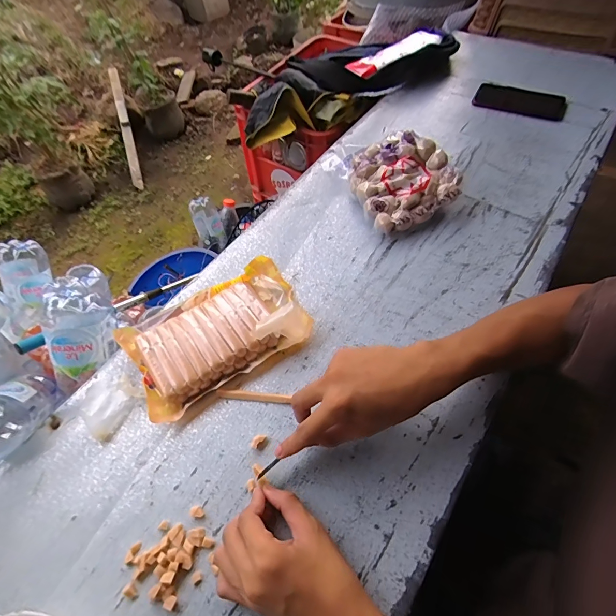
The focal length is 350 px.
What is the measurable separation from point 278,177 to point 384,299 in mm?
611

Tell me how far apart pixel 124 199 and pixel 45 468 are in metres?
2.033

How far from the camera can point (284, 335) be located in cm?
42.0

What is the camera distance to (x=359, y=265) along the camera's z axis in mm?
498

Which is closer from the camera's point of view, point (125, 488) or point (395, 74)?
point (125, 488)

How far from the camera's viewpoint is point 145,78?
2039 millimetres

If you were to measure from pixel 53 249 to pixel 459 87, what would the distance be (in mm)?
2043

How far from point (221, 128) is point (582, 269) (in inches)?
85.09

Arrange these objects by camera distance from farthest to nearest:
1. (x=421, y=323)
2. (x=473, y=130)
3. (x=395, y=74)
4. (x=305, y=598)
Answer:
(x=395, y=74) > (x=473, y=130) > (x=421, y=323) > (x=305, y=598)

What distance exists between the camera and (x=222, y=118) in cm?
229.7

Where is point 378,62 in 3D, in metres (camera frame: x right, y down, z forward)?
(0.149, -0.521, 0.746)

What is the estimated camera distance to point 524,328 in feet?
1.163

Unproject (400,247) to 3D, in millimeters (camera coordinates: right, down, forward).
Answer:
(134, -88, 511)

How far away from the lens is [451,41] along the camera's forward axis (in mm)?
754

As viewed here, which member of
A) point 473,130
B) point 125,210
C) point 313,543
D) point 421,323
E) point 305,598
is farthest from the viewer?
point 125,210

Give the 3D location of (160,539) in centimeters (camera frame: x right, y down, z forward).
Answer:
(-14.0, 21.9, 33.2)

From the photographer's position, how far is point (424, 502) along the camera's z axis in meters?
0.337

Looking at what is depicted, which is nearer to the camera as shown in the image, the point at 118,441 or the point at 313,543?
the point at 313,543

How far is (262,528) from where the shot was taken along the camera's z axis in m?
0.291

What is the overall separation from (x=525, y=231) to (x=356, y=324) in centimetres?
29.5

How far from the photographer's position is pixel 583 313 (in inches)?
14.02

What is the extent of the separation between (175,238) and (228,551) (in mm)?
1765
